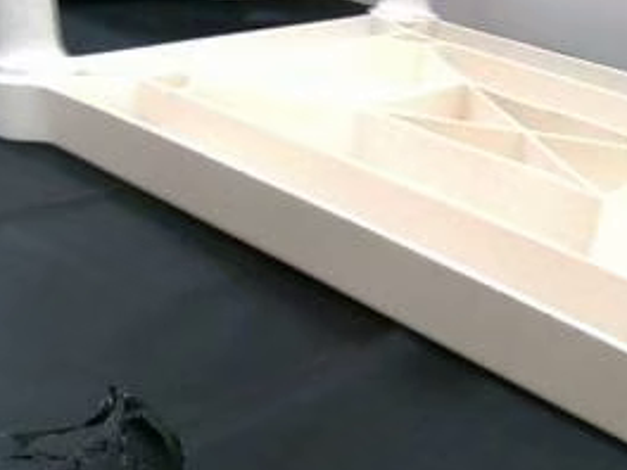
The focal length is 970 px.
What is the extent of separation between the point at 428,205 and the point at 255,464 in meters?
0.145

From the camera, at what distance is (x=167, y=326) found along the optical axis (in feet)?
1.149

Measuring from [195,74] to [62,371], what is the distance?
0.262m

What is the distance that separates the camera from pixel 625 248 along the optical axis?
402 millimetres

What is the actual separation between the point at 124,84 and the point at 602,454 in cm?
32.8

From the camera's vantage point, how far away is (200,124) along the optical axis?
1.590 feet

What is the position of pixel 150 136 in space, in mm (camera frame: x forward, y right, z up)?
(445, -71, 42)

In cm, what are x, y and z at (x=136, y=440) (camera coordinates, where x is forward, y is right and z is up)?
(9.2, -1.7, -2.0)

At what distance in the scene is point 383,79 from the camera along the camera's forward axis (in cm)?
63.3

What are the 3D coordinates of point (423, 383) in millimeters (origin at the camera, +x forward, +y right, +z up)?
(322, 37, -51)

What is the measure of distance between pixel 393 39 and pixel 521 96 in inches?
4.15

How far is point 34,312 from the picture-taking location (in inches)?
14.08

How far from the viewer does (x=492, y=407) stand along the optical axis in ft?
1.016

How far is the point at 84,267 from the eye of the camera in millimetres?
391

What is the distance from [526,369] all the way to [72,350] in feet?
0.503

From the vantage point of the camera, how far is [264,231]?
1.309ft

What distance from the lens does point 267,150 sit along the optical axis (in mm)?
449
